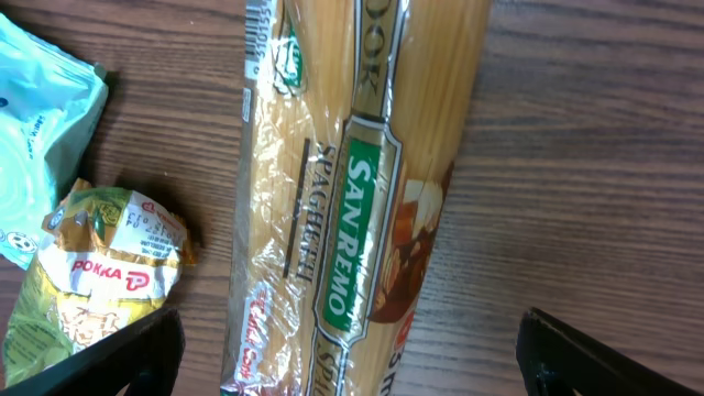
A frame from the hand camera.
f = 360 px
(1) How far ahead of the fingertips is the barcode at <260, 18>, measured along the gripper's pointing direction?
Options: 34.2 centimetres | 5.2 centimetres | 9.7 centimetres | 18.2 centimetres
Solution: 5.2 centimetres
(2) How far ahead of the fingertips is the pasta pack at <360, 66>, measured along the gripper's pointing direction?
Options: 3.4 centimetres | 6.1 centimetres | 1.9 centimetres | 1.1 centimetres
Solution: 3.4 centimetres
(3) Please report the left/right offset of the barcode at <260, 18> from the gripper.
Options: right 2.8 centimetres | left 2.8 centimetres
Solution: left 2.8 centimetres
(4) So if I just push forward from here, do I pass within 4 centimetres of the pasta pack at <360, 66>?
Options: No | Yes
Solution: No
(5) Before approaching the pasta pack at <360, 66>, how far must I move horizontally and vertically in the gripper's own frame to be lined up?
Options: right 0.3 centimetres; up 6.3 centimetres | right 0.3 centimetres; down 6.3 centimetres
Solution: right 0.3 centimetres; up 6.3 centimetres
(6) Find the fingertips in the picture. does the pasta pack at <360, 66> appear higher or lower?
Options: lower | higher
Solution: higher
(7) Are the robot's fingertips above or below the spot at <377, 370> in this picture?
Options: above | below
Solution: above
